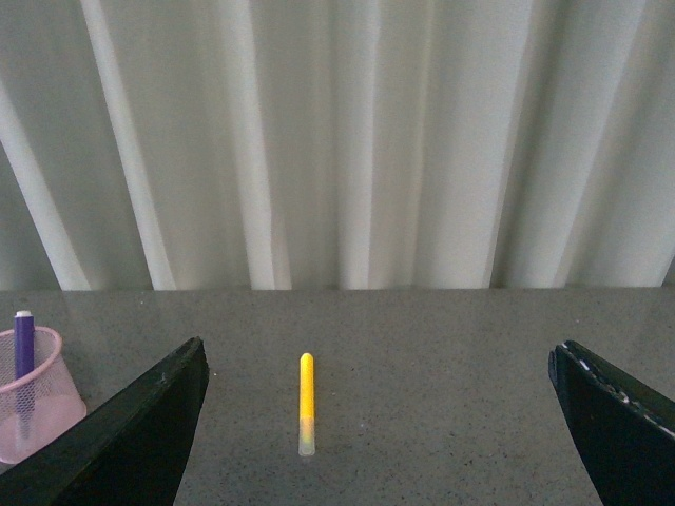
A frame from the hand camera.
fingertip move to the pink cup located at (40, 403): 10.8 inches left; 9.0 inches down; 7.1 inches forward
